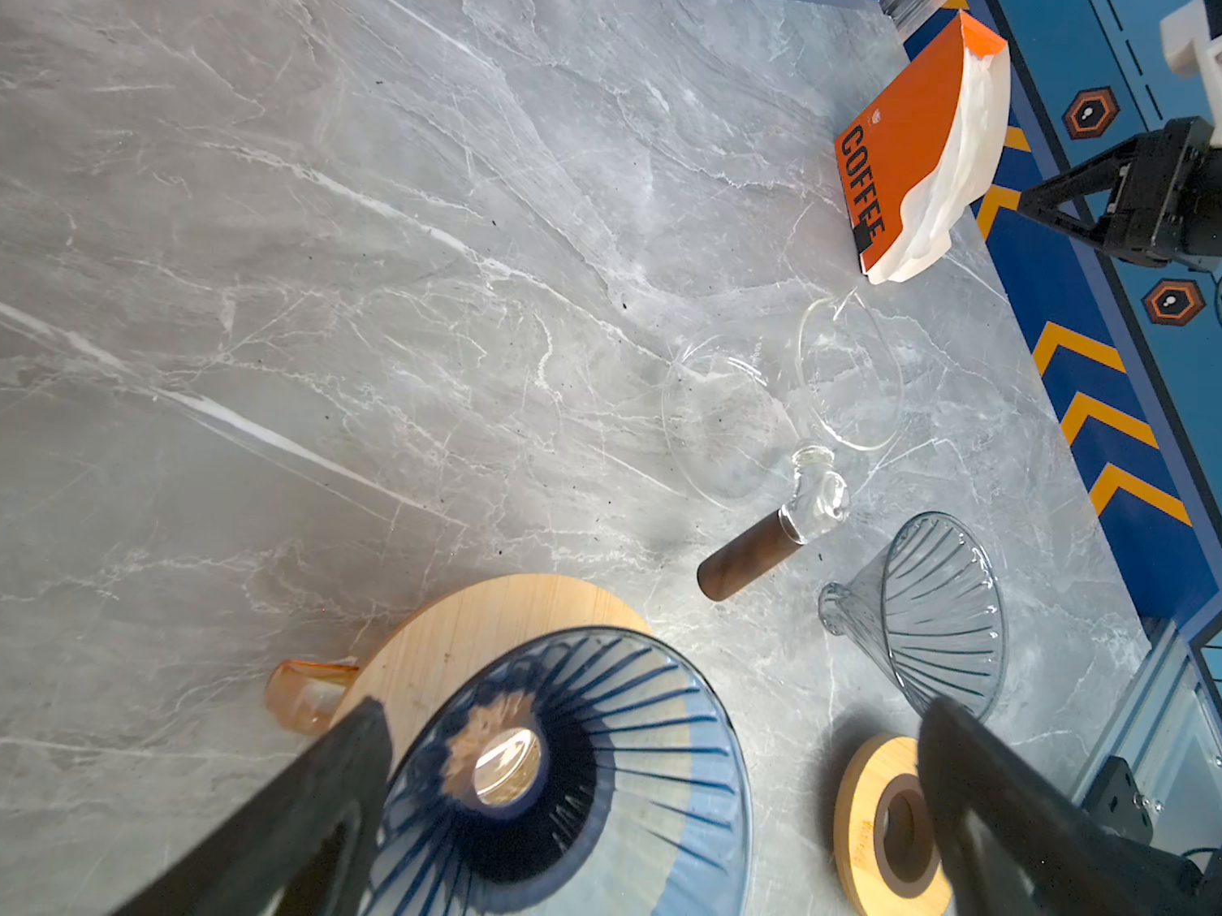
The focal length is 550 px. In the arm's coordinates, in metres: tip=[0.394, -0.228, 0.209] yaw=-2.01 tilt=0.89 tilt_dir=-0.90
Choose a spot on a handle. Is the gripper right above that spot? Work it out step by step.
Handle: pixel (767, 542)
Where the gripper would land: (521, 681)
Gap right in the image ≈ 0.129 m
Gap up in the image ≈ 0.046 m
Image right, in the arm's axes = (cos(yaw), sin(yaw)) = (cos(-2.01), sin(-2.01)) = (-0.425, -0.905)
Image up, in the arm's axes = (-sin(yaw), cos(yaw)) = (0.905, -0.425)
Move = gap right · image right + gap up · image up = 0.129 · (-0.425, -0.905) + 0.046 · (0.905, -0.425) = (-0.013, -0.136) m
Goal = tip + move = (0.394, -0.228) + (-0.013, -0.136) = (0.381, -0.364) m
Distance to move = √((-0.013)² + (-0.136)²) = 0.137 m
Lined up (within 0.02 m)? 0.137 ≥ 0.02, so no
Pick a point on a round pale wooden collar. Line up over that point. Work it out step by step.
Round pale wooden collar: pixel (459, 633)
Where the gripper would land: (521, 681)
Gap right in the image ≈ -0.016 m
Gap up in the image ≈ 0.012 m
Image right, in the arm's axes = (cos(yaw), sin(yaw)) = (cos(-2.01), sin(-2.01)) = (-0.425, -0.905)
Image up, in the arm's axes = (-sin(yaw), cos(yaw)) = (0.905, -0.425)
Move = gap right · image right + gap up · image up = -0.016 · (-0.425, -0.905) + 0.012 · (0.905, -0.425) = (0.018, 0.009) m
Goal = tip + move = (0.394, -0.228) + (0.018, 0.009) = (0.412, -0.219) m
Distance to move = √(0.018² + 0.009²) = 0.02012 m
Already lined up (within 0.02 m)? 0.02012 ≥ 0.02, so no
